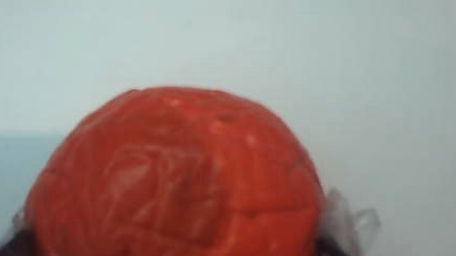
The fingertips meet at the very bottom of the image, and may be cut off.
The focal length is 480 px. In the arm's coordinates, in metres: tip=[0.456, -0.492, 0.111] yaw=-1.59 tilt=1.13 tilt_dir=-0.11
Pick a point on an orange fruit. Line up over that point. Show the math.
Orange fruit: at (174, 201)
Going straight down, the gripper lands at: (170, 251)
Offset right in the picture: about -0.002 m
Offset up in the picture: about 0.003 m
Picture right, in the arm's axes = (cos(yaw), sin(yaw)) = (cos(-1.59), sin(-1.59)) = (-0.019, -1.000)
Picture up, in the arm's axes = (-sin(yaw), cos(yaw)) = (1.000, -0.019)
Move = offset right * picture right + offset up * picture up = -0.002 * (-0.019, -1.000) + 0.003 * (1.000, -0.019) = (0.003, 0.002) m
Goal = tip + move = (0.456, -0.492) + (0.003, 0.002) = (0.459, -0.490) m
Length of the move = sqrt(0.003^2 + 0.002^2) = 0.004 m
Lined up before the move (within 0.02 m)? 0.004 < 0.02, so yes
